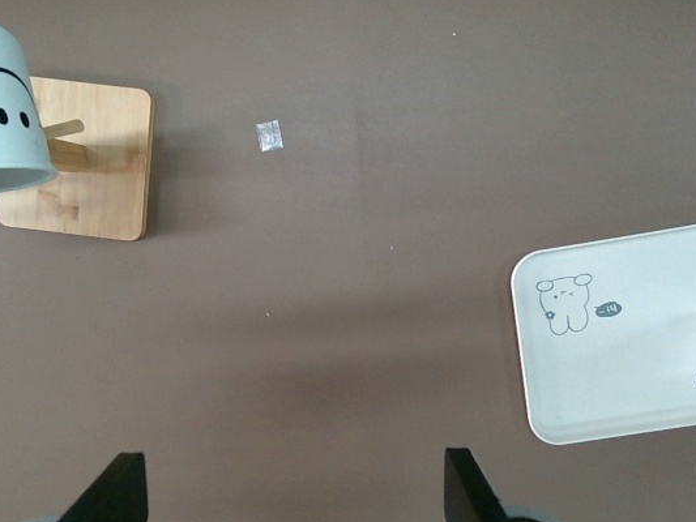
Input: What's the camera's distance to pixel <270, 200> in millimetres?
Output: 538 millimeters
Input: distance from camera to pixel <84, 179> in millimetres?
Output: 523 millimeters
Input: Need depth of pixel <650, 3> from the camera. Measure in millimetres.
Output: 519 millimeters
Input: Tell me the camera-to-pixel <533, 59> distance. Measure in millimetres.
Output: 524 millimeters
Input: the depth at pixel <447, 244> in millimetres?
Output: 543 millimeters
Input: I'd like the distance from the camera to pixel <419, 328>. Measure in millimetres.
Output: 552 millimeters
